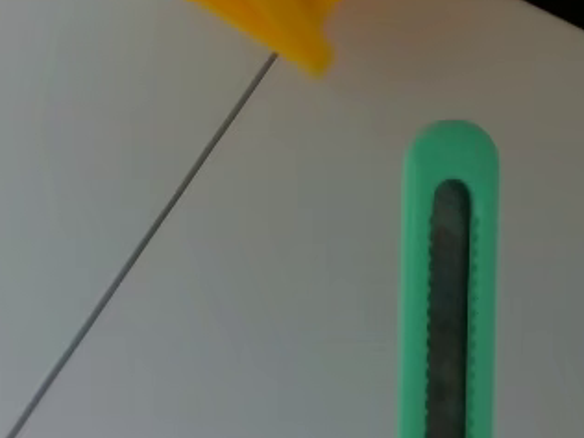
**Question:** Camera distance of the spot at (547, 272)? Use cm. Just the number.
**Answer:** 40.7

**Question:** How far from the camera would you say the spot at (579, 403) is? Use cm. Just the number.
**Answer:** 39.3

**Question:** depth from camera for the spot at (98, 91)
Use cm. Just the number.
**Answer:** 48.7

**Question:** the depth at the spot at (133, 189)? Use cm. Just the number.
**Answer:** 47.0

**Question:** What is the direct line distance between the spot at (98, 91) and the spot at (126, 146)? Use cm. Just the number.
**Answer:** 3.1

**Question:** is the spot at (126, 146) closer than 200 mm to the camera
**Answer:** No

